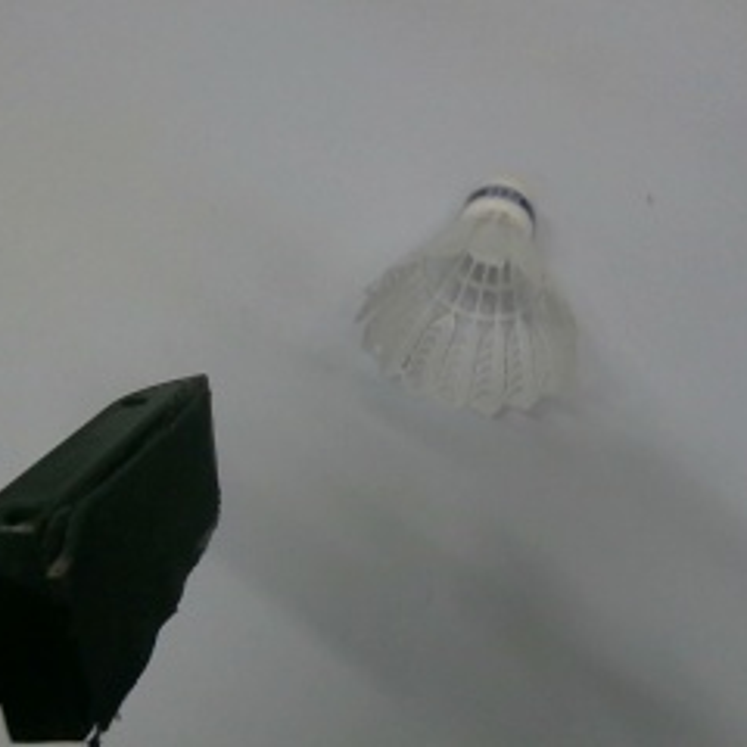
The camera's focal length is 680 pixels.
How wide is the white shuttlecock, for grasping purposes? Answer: About 69 millimetres across.
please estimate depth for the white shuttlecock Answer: Its depth is about 233 millimetres.
